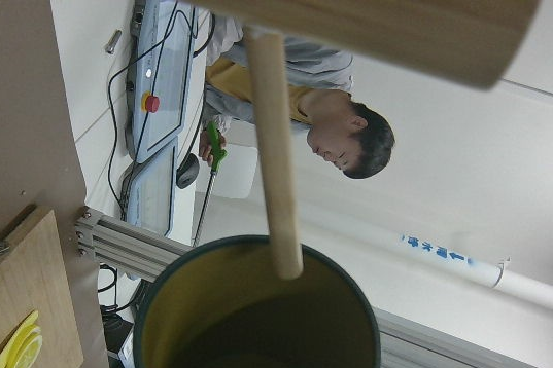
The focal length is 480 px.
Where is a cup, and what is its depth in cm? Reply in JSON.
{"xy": [256, 362], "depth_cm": 22.2}
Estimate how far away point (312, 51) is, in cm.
143.7
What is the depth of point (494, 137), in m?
2.278
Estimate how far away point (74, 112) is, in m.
0.701
